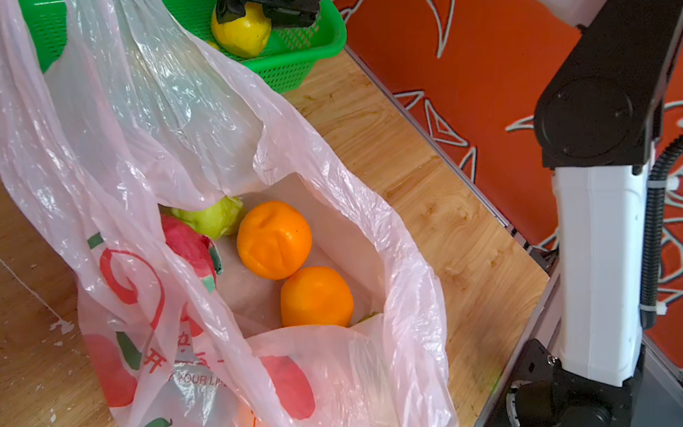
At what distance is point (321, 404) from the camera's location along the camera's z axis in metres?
0.265

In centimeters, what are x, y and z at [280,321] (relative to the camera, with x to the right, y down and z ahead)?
(-6.5, 10.7, 38.3)

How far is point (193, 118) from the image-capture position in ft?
0.902

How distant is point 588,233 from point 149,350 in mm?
323

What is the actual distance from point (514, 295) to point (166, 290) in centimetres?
51.2

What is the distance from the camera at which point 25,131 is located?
167 mm

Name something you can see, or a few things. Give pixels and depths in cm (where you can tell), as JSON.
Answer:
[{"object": "yellow fruit", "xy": [241, 31], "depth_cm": 43.3}, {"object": "dragon fruit", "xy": [189, 248]}]

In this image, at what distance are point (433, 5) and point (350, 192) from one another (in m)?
0.494

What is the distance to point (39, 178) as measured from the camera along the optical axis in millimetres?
171

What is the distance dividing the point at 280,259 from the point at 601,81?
0.943ft

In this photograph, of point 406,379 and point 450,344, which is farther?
point 450,344

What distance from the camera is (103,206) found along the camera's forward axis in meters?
0.181

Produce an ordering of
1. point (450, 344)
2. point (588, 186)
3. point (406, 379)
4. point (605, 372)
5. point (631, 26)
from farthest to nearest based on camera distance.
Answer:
point (450, 344), point (605, 372), point (588, 186), point (631, 26), point (406, 379)

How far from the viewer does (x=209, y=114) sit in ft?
0.913

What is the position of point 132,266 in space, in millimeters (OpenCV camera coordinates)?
(-111, 26, 188)

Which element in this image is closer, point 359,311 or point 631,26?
point 631,26

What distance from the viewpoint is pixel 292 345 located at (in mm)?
292

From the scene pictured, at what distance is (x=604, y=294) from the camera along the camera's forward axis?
0.303 m
